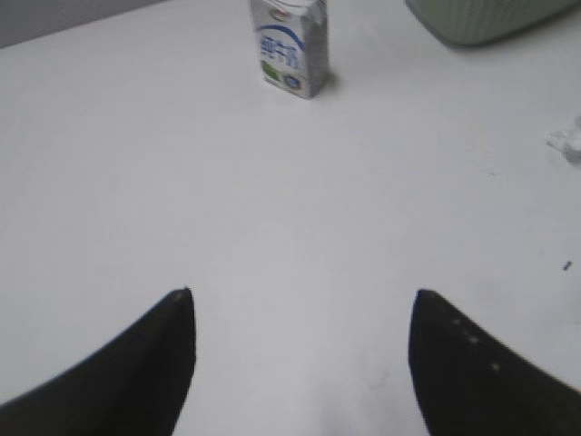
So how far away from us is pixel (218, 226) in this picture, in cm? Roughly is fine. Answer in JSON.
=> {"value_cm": 40}
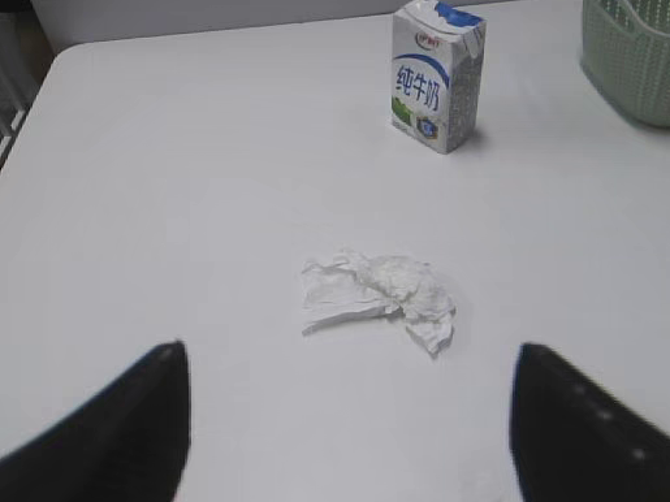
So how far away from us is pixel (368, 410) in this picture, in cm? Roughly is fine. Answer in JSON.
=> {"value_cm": 38}
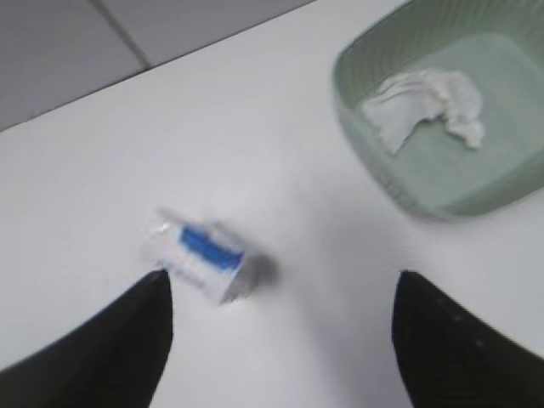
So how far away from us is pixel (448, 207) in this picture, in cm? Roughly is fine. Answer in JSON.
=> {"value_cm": 36}
